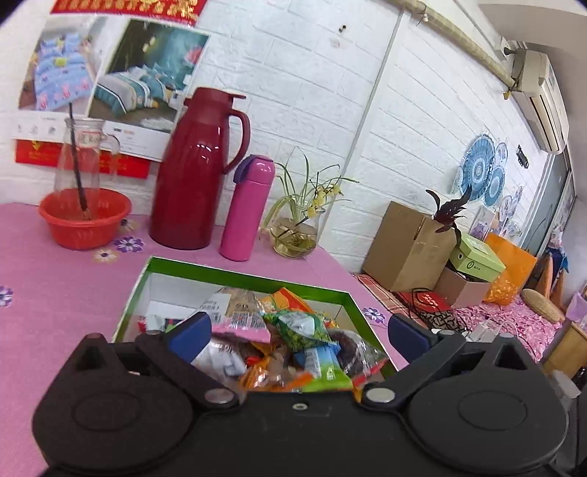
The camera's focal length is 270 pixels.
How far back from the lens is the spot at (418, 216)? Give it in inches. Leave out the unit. 28.7
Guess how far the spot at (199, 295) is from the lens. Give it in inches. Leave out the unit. 13.1
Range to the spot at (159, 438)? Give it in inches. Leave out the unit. 1.6
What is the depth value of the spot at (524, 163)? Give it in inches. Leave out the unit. 44.9
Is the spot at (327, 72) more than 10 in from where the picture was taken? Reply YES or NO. YES.
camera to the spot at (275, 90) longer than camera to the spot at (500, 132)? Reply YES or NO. NO.
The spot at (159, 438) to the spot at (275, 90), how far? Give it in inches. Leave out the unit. 24.7
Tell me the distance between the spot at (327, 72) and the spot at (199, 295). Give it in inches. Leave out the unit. 22.1
